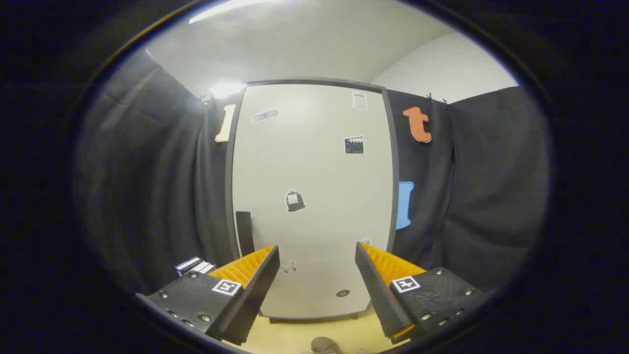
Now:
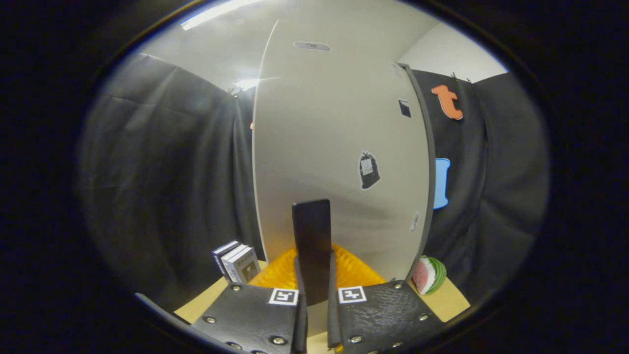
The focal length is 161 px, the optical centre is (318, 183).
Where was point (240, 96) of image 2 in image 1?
[210, 104]
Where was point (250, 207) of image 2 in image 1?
[210, 222]
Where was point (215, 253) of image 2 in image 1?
[178, 269]
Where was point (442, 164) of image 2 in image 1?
[405, 187]
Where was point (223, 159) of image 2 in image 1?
[186, 169]
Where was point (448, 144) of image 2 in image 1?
[414, 166]
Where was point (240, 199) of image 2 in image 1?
[200, 213]
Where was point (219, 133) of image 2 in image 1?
[184, 142]
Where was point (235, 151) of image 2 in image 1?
[198, 162]
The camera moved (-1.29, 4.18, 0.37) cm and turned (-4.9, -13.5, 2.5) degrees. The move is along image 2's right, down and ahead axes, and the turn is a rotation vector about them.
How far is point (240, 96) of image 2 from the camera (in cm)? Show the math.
Same point in image 1: (210, 104)
Lens distortion: too large to triangulate
Depth: about 95.3 cm
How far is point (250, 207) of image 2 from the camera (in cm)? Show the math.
Same point in image 1: (210, 222)
Lens distortion: too large to triangulate
Depth: about 87.6 cm
